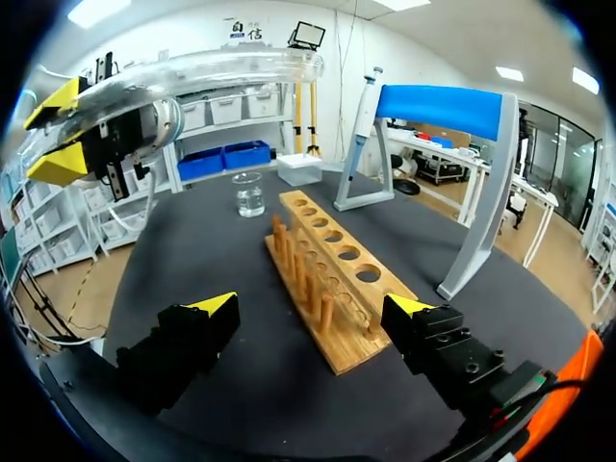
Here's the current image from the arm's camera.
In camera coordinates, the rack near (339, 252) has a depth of 7.5 inches.
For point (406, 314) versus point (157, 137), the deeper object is point (157, 137).
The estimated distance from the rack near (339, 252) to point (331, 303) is 2.1 inches.
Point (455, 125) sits 7.6 inches from the camera.
